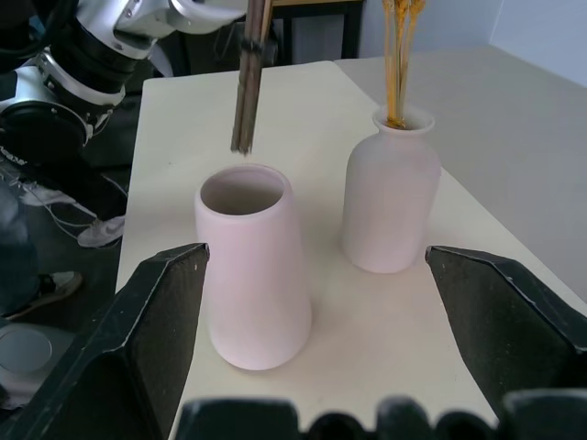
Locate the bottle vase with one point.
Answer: 391,202
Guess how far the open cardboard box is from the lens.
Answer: I can't find the open cardboard box in this picture.
